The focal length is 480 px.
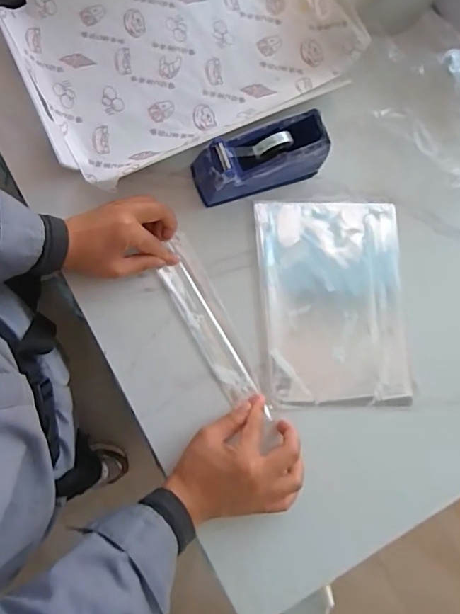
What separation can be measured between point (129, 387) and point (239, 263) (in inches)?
7.19

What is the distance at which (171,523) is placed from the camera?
45.6 cm

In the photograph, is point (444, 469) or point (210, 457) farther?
point (444, 469)

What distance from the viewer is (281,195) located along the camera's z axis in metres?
0.571

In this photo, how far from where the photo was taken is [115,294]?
1.705ft

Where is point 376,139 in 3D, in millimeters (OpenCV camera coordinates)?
(162, -201, 591)

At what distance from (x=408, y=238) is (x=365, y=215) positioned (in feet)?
0.195

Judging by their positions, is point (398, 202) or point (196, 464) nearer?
point (196, 464)

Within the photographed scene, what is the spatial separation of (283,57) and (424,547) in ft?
5.212

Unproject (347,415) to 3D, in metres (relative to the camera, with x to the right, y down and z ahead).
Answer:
(0.117, 0.112, 0.584)

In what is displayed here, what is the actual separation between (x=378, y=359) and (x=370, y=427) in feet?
0.243

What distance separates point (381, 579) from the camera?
164.3 cm

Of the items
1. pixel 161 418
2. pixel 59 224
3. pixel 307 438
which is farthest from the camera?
pixel 307 438

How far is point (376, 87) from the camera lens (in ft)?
1.895

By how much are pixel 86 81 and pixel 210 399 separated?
390 millimetres

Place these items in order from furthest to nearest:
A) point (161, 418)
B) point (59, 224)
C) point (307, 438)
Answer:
point (307, 438)
point (161, 418)
point (59, 224)

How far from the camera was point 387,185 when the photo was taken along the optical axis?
23.62 inches

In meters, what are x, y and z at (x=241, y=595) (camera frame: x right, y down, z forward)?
(0.001, 0.281, 0.525)

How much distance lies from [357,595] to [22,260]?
1.550m

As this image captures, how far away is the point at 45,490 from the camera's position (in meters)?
0.386

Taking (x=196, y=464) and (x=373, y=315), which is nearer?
(x=196, y=464)

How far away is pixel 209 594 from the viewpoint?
1413 mm

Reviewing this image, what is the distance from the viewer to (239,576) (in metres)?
0.529
